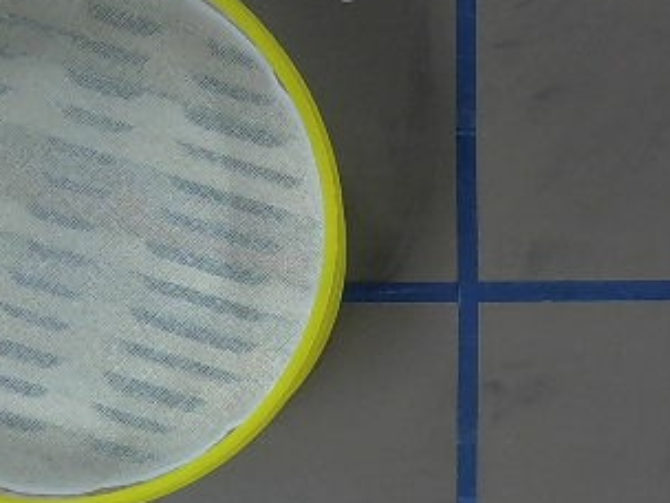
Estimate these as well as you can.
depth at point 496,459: 19 inches
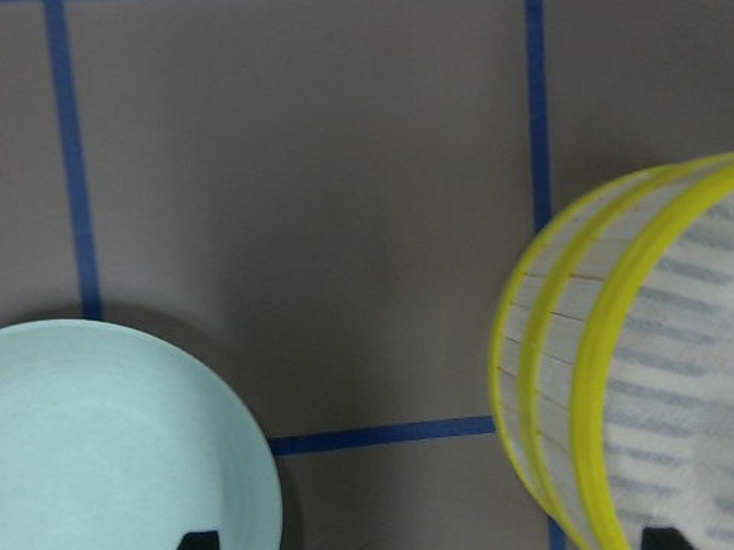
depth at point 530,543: 15 inches
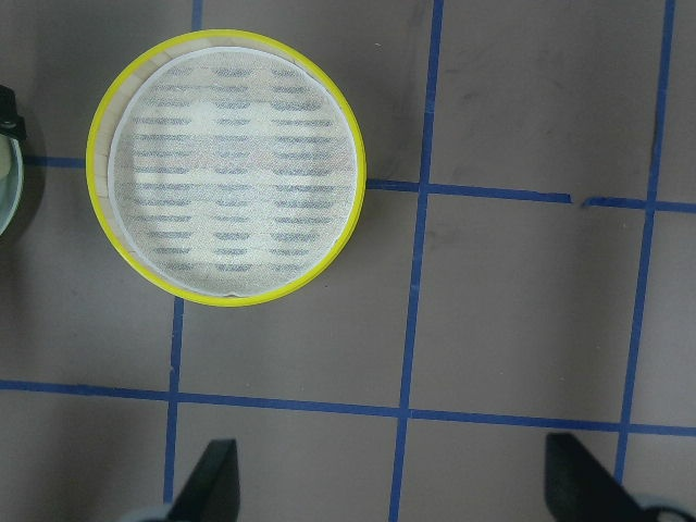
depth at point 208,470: 5 inches
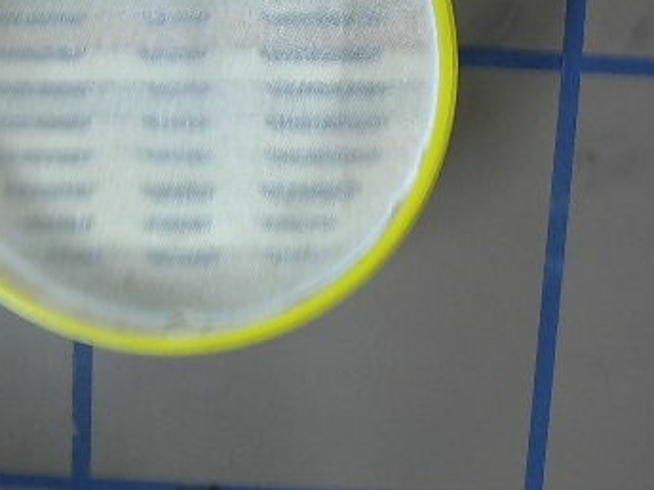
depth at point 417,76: 14 inches
